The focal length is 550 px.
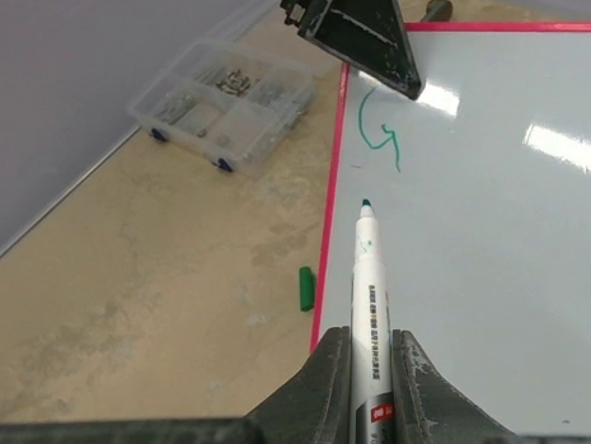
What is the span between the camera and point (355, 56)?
0.363 metres

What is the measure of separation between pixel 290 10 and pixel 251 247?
0.858 ft

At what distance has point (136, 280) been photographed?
58.4cm

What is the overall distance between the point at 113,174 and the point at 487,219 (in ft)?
1.611

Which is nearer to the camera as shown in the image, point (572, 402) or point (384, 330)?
point (384, 330)

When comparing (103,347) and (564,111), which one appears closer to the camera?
(564,111)

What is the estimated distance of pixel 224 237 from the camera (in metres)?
0.573

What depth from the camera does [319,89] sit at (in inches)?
25.35

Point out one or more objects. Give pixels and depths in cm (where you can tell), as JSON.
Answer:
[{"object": "clear parts box", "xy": [226, 98]}, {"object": "white marker", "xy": [367, 266], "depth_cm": 15.0}]

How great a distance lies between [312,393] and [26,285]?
0.620m

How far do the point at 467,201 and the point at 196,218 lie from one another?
33.4 cm

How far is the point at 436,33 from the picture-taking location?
1.192ft

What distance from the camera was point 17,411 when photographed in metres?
0.548

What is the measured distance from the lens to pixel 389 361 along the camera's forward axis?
0.125 meters

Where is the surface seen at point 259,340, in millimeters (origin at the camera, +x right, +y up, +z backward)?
(-30, -104, -490)

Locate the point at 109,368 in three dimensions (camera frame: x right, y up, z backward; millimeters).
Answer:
(-169, -136, -536)

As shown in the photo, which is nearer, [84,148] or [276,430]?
[276,430]

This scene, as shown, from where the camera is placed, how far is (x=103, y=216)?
658 mm
